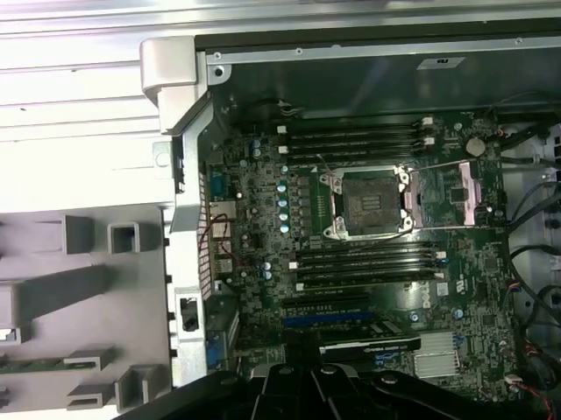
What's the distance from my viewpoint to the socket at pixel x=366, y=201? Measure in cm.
approximately 35.8 centimetres

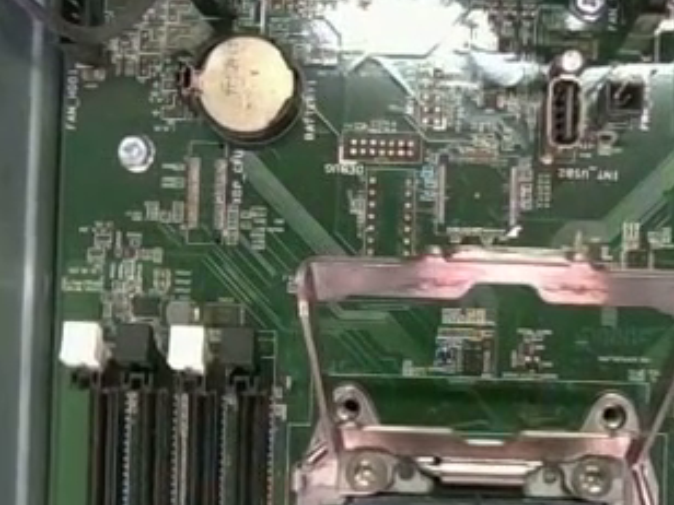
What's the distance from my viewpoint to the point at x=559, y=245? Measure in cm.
approximately 18.1 centimetres

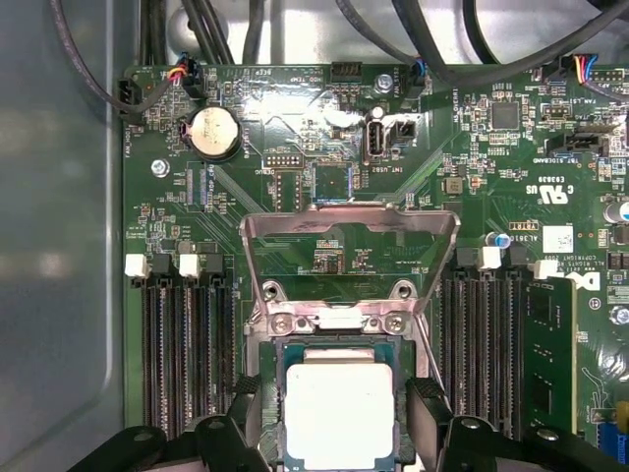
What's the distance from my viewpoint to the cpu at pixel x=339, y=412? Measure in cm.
approximately 15.3 centimetres

